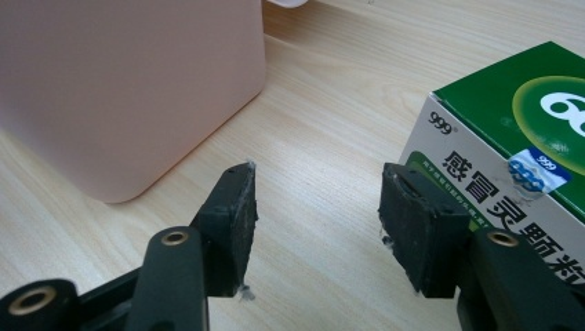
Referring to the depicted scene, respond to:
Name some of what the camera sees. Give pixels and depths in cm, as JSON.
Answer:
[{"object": "pink box wall", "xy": [130, 88], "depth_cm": 13.7}]

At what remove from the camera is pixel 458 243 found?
71 mm

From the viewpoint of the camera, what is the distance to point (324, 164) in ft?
0.631

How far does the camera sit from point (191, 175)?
0.189 meters

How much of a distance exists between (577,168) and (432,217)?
67mm

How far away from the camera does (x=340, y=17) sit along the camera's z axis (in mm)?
295

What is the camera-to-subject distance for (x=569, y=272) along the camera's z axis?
0.325 feet

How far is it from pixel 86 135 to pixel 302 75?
6.35 inches

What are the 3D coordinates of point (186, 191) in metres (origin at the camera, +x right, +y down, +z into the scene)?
(-0.064, 0.016, 0.183)

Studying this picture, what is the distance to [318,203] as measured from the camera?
0.579 ft

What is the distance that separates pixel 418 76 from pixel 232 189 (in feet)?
0.702

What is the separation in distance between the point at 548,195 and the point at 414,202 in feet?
0.173

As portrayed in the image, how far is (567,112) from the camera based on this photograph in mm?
111

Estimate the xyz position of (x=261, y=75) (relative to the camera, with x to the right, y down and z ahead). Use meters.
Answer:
(-0.022, -0.065, 0.218)

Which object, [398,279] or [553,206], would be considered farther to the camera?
[398,279]

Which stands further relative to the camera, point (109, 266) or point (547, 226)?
point (109, 266)

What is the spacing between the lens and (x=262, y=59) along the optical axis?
0.690ft

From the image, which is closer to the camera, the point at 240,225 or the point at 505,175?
the point at 240,225
